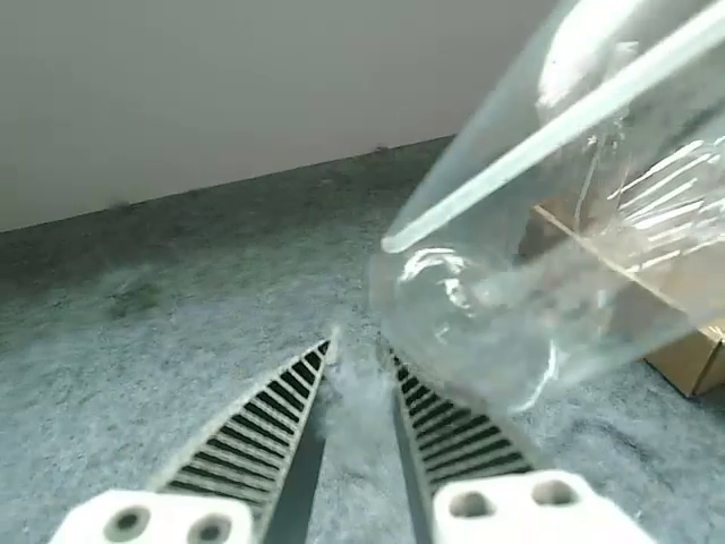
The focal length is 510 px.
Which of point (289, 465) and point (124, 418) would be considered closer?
point (289, 465)

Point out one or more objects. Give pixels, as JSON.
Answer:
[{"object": "clear bottle", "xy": [510, 285]}]

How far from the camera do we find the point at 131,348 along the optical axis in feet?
1.026

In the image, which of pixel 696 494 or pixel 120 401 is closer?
pixel 696 494

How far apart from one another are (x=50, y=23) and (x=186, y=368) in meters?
0.270

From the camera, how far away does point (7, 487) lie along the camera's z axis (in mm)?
242

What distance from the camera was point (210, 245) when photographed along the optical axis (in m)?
0.398

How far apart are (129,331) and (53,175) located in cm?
18.2

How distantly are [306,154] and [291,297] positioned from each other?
186 millimetres

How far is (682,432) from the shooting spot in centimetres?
25.4

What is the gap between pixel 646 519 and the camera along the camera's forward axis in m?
0.221

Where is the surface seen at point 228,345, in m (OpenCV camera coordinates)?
(-0.082, 0.045, 0.312)

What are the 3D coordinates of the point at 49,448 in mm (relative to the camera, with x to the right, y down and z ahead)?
(-158, 89, 259)

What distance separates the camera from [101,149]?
1.377 ft

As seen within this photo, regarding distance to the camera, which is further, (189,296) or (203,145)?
(203,145)

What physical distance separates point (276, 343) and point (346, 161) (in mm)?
250

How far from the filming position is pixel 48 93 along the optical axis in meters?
0.386

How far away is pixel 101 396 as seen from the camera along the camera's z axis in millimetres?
284
